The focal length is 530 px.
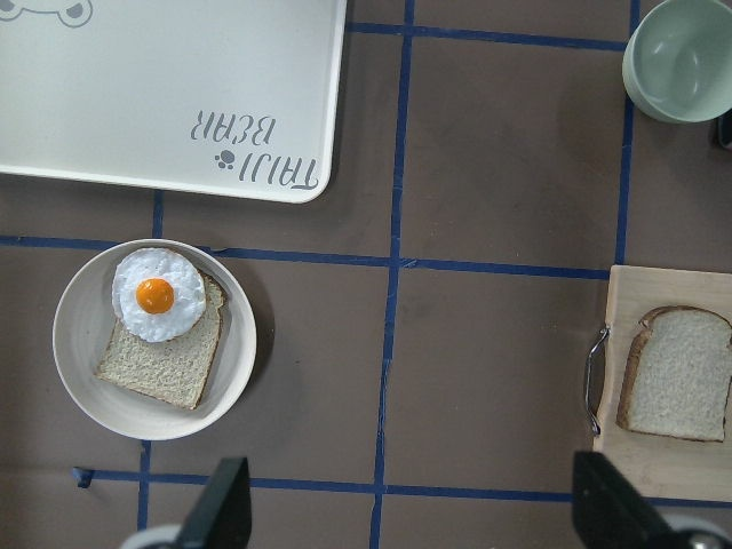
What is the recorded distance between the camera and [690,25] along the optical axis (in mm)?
521

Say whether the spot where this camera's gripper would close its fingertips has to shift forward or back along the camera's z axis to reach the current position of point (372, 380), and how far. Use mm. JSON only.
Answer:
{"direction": "forward", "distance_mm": 392}

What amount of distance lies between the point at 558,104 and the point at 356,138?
8.33 inches

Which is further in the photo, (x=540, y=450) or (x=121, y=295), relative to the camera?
(x=540, y=450)

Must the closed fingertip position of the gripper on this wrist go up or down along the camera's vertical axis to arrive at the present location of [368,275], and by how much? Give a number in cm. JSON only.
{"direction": "up", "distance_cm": 5.7}

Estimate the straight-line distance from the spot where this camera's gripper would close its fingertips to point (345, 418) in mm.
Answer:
405

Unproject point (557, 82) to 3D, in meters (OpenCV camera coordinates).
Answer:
(0.195, -0.197, 0.547)

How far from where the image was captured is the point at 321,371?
0.551 m

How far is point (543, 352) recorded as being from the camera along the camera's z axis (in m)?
0.557

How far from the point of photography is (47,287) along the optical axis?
1.779 ft

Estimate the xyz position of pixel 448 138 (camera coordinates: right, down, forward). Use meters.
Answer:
(0.083, -0.139, 0.546)

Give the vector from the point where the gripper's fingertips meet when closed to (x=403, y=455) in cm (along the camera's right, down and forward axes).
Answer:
(2.4, 13.2, 39.5)

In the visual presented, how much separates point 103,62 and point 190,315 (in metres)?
0.270

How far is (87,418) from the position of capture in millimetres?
547

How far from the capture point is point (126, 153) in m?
0.538

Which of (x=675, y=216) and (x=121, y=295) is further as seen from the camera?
(x=675, y=216)

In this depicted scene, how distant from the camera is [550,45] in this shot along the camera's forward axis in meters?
0.546

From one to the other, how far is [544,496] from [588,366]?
146 mm

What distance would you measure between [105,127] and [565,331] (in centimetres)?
51.6

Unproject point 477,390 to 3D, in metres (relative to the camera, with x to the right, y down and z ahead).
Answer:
(0.114, 0.121, 0.556)

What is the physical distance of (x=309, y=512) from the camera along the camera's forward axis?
555 mm

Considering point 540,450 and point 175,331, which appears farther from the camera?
point 540,450

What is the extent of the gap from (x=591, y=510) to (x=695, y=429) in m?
0.502

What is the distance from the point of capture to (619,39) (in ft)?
1.796

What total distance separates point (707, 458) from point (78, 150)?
724 mm
